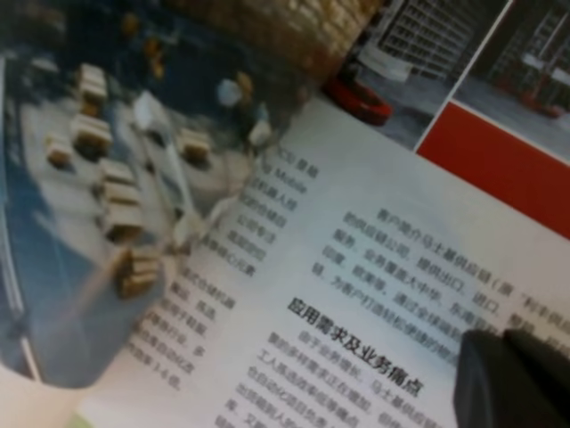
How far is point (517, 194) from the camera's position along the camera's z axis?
129 millimetres

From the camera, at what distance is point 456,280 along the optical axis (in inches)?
5.18

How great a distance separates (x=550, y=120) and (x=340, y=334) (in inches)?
2.82

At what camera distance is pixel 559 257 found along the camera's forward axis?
127mm

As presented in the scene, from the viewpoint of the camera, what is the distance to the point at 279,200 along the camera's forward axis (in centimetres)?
14.1

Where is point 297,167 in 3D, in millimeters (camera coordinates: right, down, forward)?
(6, -16, 140)

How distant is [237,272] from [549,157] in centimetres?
8.1

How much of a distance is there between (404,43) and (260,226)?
0.192ft

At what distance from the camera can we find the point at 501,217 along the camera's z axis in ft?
0.427

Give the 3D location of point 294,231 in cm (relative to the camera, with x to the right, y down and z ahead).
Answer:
(0.5, 0.0, 14.0)

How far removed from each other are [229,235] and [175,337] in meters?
0.031

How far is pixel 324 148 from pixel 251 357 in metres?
0.057

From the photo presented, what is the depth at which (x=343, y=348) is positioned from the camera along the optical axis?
13.6cm

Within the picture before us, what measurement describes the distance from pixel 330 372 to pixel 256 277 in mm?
30

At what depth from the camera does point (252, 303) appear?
0.463 feet

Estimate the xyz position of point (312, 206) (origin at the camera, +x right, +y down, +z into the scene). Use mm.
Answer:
(9, -6, 139)

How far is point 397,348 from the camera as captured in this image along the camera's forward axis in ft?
0.437

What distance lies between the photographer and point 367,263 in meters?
0.136
